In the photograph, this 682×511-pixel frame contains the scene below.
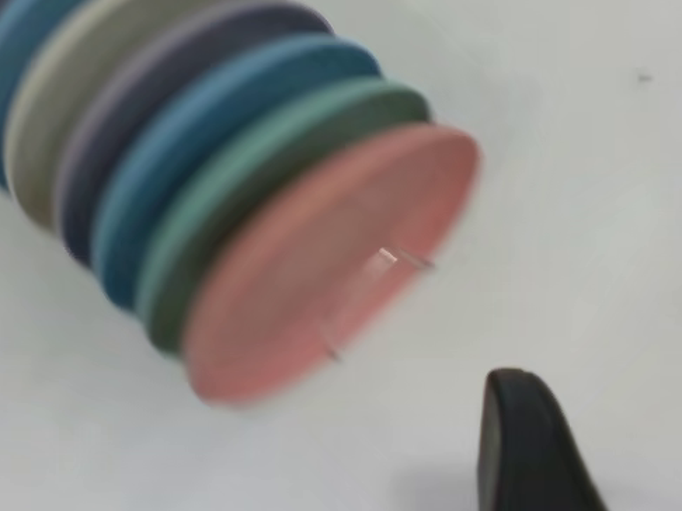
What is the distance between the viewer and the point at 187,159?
39.5cm

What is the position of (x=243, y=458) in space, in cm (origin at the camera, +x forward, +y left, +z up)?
(54.9, 6.2, -12.9)

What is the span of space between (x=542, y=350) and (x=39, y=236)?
13.77 inches

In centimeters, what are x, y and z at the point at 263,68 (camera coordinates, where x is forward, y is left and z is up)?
(39.6, 3.6, 8.7)

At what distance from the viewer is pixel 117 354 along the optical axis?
576 mm

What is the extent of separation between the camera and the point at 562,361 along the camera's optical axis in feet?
1.738

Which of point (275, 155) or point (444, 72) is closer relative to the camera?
point (275, 155)

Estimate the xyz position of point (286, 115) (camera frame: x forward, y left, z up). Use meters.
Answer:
(0.387, 0.024, 0.063)

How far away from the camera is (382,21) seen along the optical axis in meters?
0.590

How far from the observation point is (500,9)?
1.894ft

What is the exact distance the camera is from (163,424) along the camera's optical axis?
0.561m

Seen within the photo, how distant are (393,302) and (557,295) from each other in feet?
0.331

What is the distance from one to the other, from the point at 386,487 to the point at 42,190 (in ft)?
0.883

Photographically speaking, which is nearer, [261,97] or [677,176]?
[261,97]

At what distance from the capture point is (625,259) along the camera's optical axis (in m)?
0.535

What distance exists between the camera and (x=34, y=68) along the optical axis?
416 mm

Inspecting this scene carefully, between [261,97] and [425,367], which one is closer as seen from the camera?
[261,97]

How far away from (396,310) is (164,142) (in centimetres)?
21.8

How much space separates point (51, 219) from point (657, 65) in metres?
0.381

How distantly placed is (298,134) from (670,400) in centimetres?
28.6

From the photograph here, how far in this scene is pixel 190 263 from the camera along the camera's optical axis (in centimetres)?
39.6
